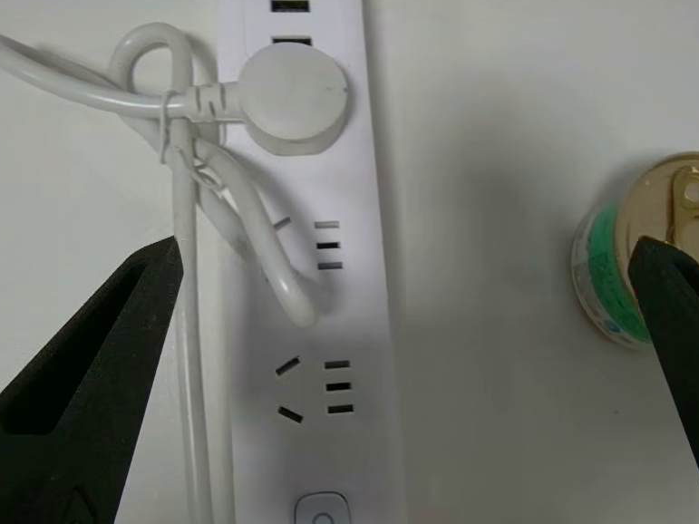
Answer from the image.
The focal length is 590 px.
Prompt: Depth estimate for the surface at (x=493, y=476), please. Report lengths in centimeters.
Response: 20.6

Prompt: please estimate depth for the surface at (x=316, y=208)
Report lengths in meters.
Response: 0.184

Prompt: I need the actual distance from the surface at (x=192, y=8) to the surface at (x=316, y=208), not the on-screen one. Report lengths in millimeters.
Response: 108

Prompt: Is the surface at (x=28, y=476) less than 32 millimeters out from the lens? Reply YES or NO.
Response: NO

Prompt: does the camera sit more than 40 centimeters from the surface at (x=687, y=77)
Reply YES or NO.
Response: NO

